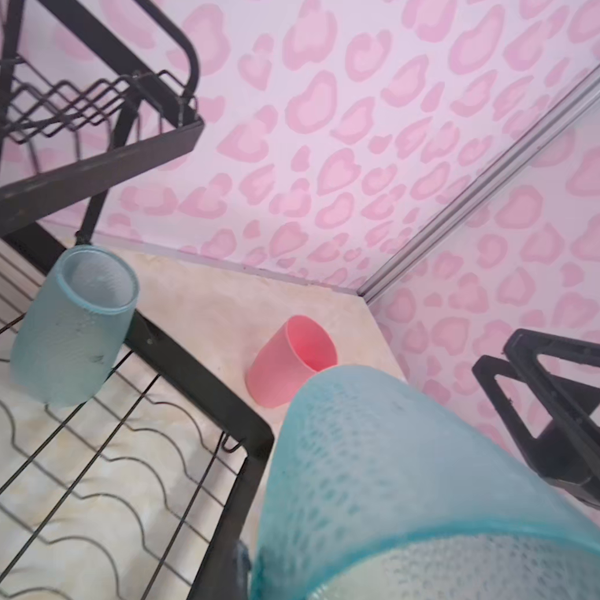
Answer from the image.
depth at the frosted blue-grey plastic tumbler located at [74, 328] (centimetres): 27.1
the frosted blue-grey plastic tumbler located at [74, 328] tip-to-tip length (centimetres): 12.9
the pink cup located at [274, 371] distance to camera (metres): 0.458
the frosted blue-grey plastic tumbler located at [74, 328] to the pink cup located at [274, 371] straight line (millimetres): 243
